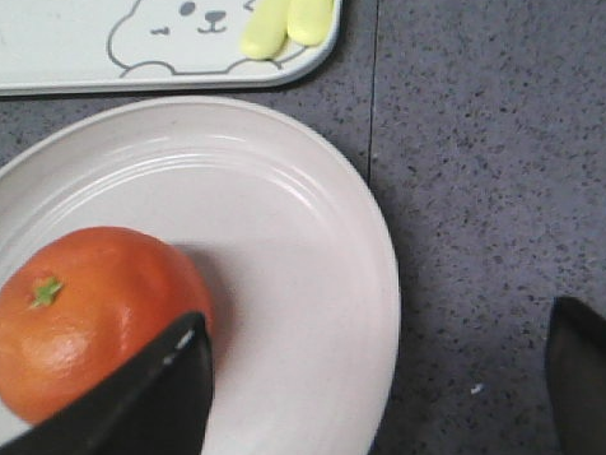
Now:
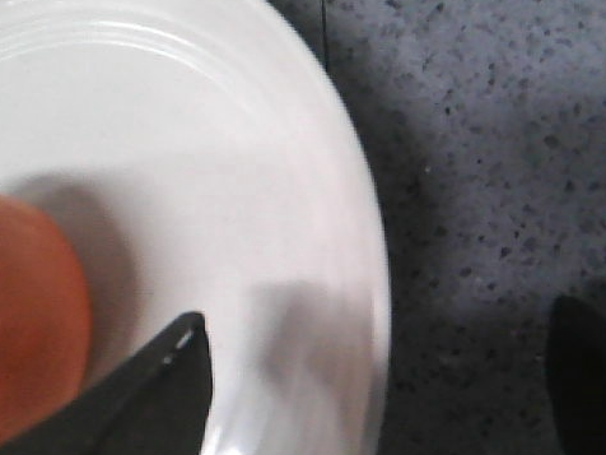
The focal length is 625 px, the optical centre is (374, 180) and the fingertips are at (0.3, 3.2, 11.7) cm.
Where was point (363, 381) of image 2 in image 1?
[375, 387]
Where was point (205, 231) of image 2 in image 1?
[282, 288]
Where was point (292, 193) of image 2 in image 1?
[340, 271]
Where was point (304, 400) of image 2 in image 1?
[335, 398]
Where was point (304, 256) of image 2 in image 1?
[343, 310]
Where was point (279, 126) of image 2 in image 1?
[338, 230]
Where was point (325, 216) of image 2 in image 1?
[361, 285]
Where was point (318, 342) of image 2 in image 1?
[346, 362]
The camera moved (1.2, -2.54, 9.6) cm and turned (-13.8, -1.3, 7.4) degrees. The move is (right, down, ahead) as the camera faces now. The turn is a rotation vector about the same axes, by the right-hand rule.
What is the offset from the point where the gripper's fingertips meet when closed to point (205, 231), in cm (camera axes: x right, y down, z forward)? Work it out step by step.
Match in image 1: (282, 288)
Lens distortion: small
Without the rotation = (282, 288) rotated by (13.8, 1.3, -7.4) degrees = (302, 146)
Shift in x = 302 - 205 = 97 px
Pixels from centre = 302 - 374 = -72 px
Depth = (focal length · move right - pixels from centre · move ahead) / shift = (625 · 1.2 - (-72) · 9.6) / 97 = (750 - (-691.2)) / 97 = 1441.2 / 97 = 14.9 cm
Right of the camera = (x - centre x) · depth / focal length = (205 - 374) · 14.9 / 625 = -4.0 cm
Down from the camera = (y - centre y) · depth / focal length = (231 - 180) · 14.9 / 625 = 1.2 cm
Offset = (right, down, depth) - fingertips = (-4.0, 1.2, 14.9) - (0.3, 3.2, 11.7) = (-4.3, -2.0, 3.2) cm
If I closed now, would that point be between the fingertips? no
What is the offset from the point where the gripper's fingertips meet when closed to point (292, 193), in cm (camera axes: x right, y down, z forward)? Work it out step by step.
Match in image 1: (340, 271)
Lens distortion: small
Without the rotation = (340, 271) rotated by (13.8, 1.3, -7.4) degrees = (357, 123)
Shift in y = 123 - 193 = -70 px
Pixels from centre = 123 - 180 = -57 px
Depth = (focal length · move down - pixels from centre · move ahead) / shift = (625 · (-2.54) - (-57) · 9.6) / (-70) = (-1587.5 - (-547.2)) / (-70) = -1040.3 / (-70) = 14.9 cm
Right of the camera = (x - centre x) · depth / focal length = (292 - 374) · 14.9 / 625 = -2.0 cm
Down from the camera = (y - centre y) · depth / focal length = (193 - 180) · 14.9 / 625 = 0.3 cm
Offset = (right, down, depth) - fingertips = (-2.0, 0.3, 14.9) - (0.3, 3.2, 11.7) = (-2.3, -2.9, 3.2) cm
If I closed now, would that point be between the fingertips? no
